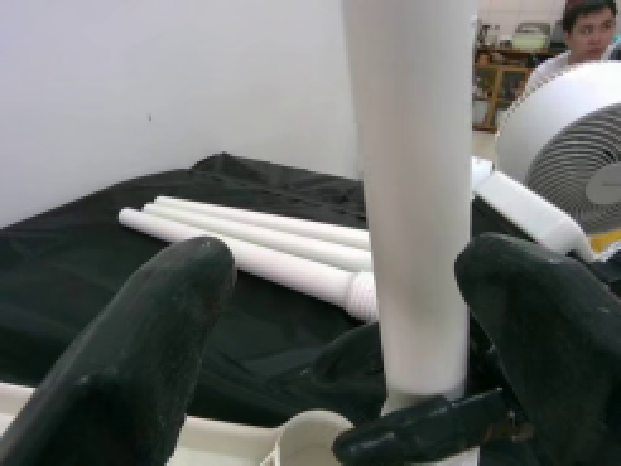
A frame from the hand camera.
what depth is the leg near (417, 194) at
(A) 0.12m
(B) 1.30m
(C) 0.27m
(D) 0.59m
A
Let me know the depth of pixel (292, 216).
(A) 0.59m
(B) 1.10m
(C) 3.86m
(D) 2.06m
A
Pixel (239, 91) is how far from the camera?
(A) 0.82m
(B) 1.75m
A
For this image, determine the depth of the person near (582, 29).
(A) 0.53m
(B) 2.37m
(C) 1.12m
C
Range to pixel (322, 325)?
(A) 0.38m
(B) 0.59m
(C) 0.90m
A
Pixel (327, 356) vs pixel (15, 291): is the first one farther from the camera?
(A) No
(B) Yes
A
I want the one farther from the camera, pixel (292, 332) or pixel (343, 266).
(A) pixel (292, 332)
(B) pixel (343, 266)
B
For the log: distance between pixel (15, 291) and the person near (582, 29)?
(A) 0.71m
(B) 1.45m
B
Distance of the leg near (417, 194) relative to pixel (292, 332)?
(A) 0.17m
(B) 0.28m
B
